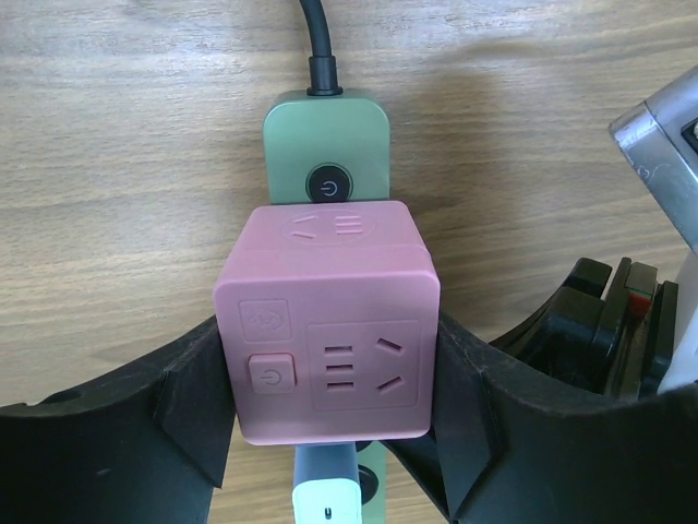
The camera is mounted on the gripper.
[INFO] required jaw opening for the pink socket cube: 0.06m
[INFO] measured depth of the pink socket cube: 0.11m
